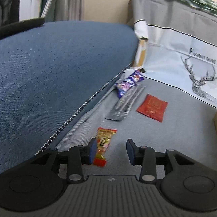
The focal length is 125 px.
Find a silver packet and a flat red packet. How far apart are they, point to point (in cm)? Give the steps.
Silver packet: pixel (126, 103), depth ≈ 25.9 cm
Flat red packet: pixel (152, 107), depth ≈ 26.2 cm
Difference in the image plane ≈ 6.0 cm
Depth difference = 26.2 − 25.9 = 0.3 cm
Total distance = √(difference in the image plane² + depth difference²) = √(6.0² + 0.3²) = 6.0 cm
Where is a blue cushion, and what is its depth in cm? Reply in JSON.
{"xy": [49, 75], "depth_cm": 11.2}
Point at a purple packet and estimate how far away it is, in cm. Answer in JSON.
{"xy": [130, 81], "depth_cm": 31.1}
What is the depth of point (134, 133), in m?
0.21
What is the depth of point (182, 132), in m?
0.22
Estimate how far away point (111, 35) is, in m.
0.24
